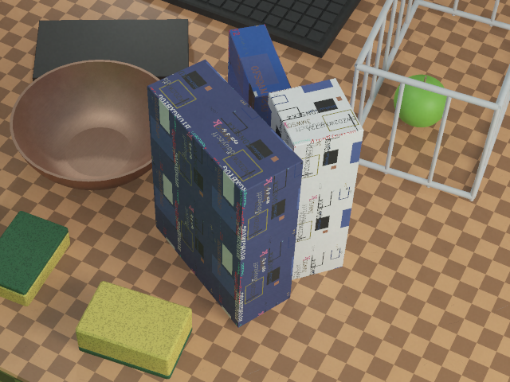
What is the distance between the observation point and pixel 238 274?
3.307 feet

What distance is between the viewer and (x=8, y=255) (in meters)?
1.090

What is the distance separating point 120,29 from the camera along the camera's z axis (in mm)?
1306

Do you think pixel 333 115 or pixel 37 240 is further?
pixel 37 240

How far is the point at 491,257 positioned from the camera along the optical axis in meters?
1.140

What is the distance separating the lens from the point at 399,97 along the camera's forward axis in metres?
1.115

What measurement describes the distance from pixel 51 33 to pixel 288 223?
45.8cm

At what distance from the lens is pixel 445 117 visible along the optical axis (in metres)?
1.112

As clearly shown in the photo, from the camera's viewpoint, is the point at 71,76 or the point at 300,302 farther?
the point at 71,76

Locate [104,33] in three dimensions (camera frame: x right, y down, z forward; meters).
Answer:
(-0.177, -0.185, 1.300)

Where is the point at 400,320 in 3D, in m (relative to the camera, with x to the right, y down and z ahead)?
(0.143, 0.127, 1.087)

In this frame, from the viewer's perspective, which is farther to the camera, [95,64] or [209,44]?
[209,44]

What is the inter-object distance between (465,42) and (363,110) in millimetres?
183

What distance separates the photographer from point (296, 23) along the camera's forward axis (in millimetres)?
1339

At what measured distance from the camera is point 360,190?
119.2 centimetres

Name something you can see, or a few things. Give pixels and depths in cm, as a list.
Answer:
- bowl (86, 124): 123.4 cm
- box (325, 168): 99.1 cm

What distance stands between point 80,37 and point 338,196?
0.428 meters

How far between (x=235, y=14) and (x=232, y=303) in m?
0.433
